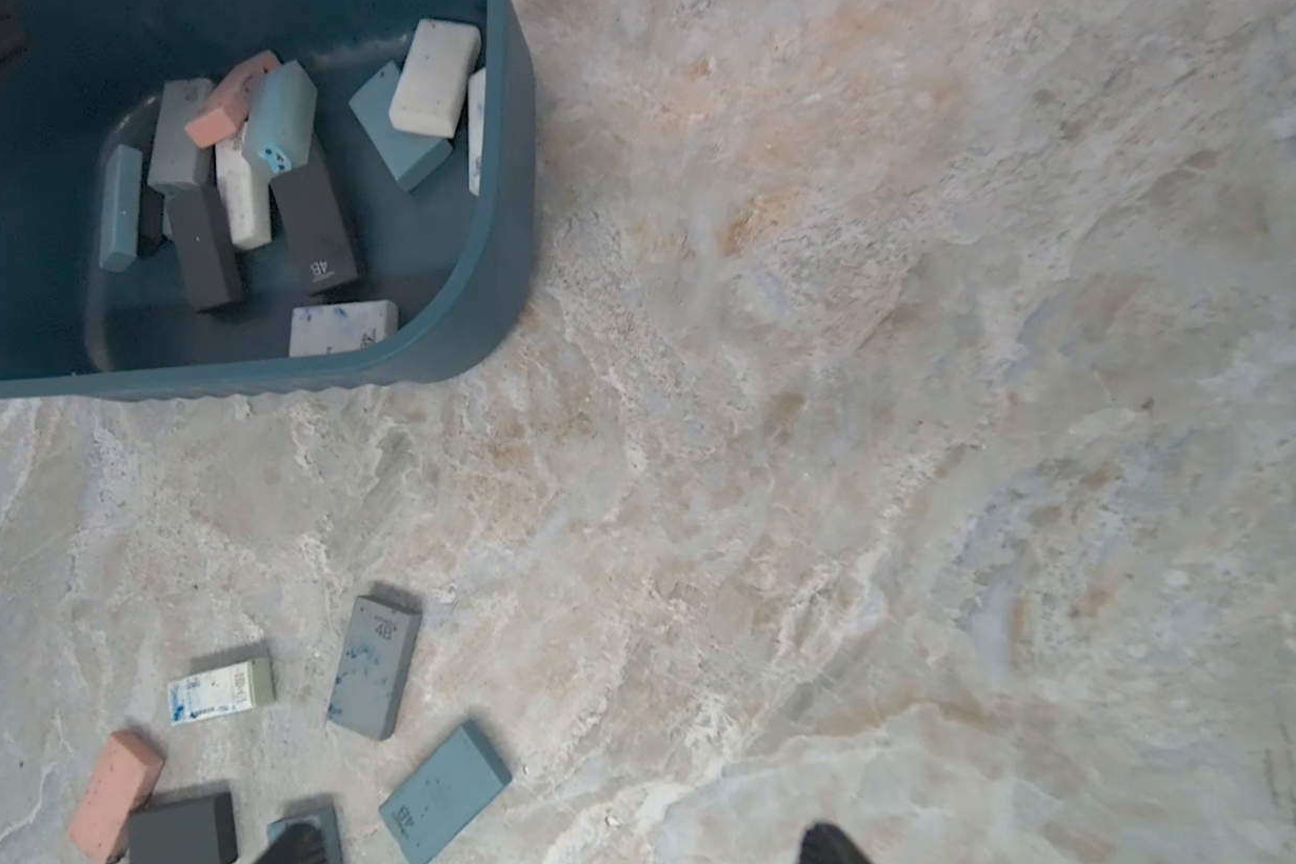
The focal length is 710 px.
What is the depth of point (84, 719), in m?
0.311
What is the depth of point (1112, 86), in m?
0.217
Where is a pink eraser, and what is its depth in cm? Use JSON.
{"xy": [124, 774], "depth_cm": 28.9}
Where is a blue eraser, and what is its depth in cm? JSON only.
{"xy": [461, 779], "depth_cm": 24.5}
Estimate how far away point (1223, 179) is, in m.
0.206
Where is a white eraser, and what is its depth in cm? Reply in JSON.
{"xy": [426, 103], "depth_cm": 26.8}
